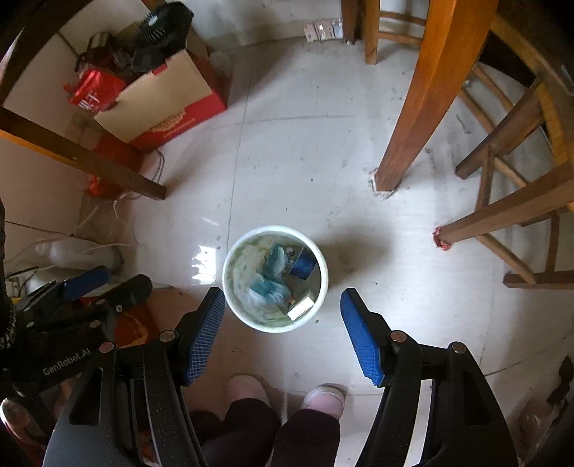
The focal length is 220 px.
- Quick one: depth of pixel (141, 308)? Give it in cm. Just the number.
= 55.0
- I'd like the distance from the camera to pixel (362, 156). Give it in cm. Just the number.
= 51.3
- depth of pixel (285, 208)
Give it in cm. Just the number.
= 54.1
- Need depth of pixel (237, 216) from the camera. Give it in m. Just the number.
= 0.566
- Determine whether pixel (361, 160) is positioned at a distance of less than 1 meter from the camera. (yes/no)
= Yes
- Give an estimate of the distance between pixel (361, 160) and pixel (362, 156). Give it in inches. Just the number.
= 0.5
